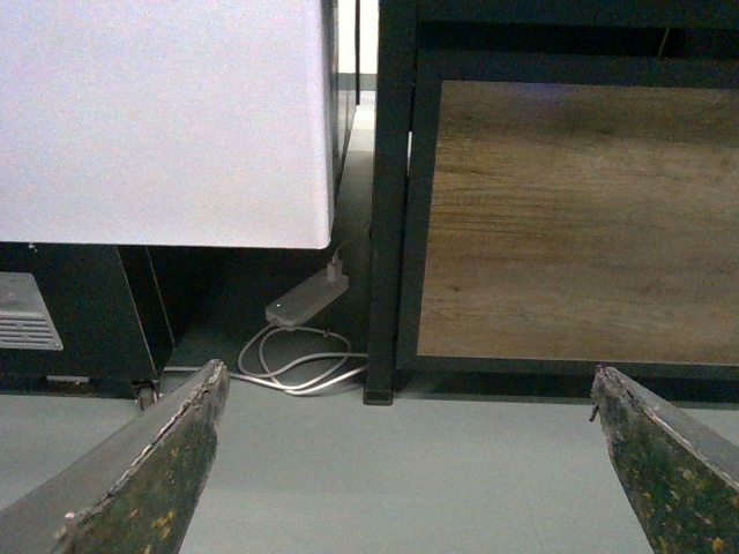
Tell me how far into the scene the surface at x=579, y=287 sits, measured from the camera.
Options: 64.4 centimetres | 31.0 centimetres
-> 64.4 centimetres
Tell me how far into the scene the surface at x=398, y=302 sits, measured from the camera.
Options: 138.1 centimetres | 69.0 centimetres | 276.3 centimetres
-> 69.0 centimetres
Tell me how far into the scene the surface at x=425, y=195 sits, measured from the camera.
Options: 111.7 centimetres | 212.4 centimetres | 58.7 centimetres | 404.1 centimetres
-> 58.7 centimetres
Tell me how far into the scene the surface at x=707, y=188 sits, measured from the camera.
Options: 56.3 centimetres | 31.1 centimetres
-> 56.3 centimetres
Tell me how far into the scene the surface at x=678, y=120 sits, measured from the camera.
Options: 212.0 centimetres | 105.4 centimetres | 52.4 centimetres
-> 52.4 centimetres
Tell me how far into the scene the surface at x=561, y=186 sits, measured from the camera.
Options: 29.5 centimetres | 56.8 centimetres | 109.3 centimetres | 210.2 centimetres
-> 56.8 centimetres
